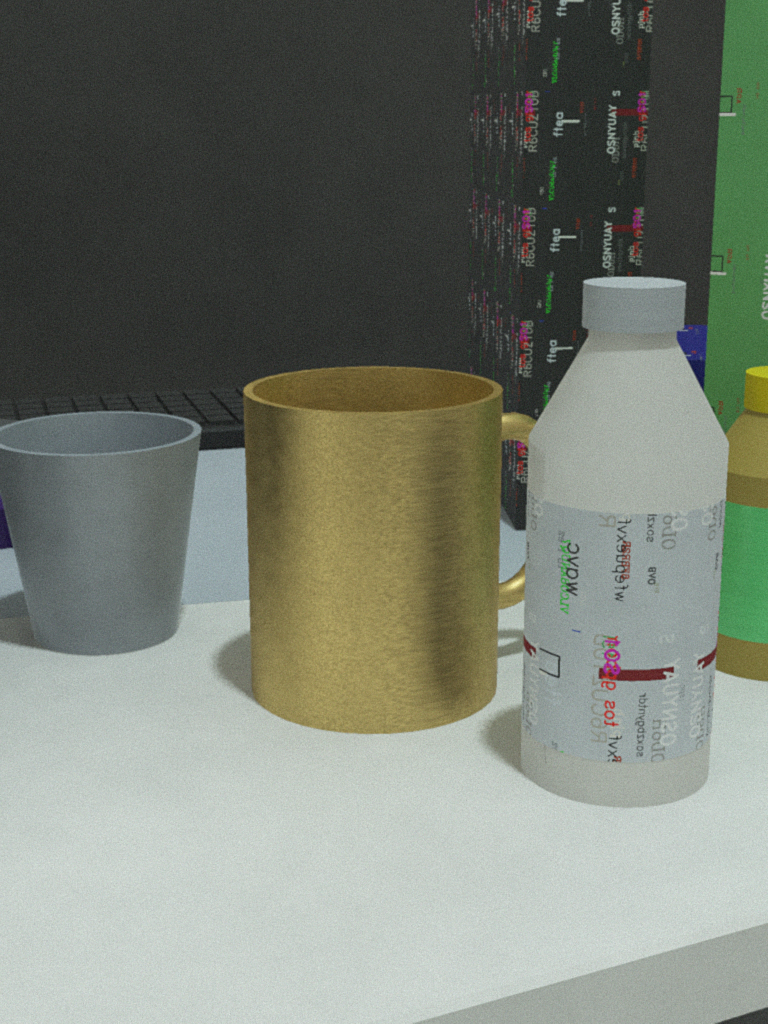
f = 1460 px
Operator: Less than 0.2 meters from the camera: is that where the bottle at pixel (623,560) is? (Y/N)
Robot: N
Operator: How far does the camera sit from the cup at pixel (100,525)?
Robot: 0.55 meters
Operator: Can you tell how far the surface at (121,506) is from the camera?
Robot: 0.55 meters
